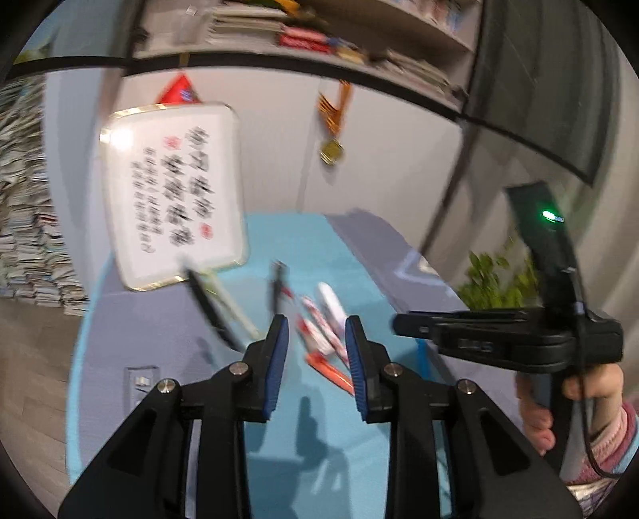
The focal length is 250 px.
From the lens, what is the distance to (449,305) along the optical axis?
0.369 metres

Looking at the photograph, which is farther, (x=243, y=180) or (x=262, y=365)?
(x=243, y=180)

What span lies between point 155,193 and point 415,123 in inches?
27.66

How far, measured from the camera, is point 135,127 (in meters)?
0.212

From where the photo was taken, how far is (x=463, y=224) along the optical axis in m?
0.844

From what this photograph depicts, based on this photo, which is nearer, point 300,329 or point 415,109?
point 300,329

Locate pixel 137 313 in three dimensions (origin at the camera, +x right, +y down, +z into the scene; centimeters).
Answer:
(-22.5, 6.6, 23.5)

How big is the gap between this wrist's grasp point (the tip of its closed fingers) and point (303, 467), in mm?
145

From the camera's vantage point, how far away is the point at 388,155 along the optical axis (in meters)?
0.670

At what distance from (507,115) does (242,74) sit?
2.692 ft

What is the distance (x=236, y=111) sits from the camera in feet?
1.575

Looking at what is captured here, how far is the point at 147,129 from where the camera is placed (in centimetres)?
22.3

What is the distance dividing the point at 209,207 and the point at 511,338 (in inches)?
13.48

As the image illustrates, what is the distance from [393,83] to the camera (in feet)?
1.792

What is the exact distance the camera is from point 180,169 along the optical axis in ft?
0.876

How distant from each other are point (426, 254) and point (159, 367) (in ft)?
3.467

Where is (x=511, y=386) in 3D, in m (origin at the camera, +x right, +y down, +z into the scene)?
(0.280, 0.184, 0.241)

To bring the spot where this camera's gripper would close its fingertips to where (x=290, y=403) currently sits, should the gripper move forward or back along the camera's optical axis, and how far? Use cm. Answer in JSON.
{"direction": "forward", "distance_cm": 7.5}

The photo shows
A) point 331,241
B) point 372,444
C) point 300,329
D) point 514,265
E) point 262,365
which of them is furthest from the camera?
point 514,265

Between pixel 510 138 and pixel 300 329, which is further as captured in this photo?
pixel 510 138

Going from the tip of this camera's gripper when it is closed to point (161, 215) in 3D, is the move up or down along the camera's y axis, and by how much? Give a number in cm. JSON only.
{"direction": "up", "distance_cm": 9.3}

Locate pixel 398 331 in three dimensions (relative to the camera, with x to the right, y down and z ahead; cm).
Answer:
(6.5, 5.8, 19.0)

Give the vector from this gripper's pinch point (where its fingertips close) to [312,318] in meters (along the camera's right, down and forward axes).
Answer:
(-0.010, 0.037, 0.168)

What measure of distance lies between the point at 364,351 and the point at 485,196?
90.4 centimetres

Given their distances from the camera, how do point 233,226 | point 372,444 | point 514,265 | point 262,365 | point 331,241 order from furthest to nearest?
point 514,265, point 331,241, point 233,226, point 372,444, point 262,365

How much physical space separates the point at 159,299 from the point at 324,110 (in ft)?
1.796

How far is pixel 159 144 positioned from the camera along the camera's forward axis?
0.789 ft
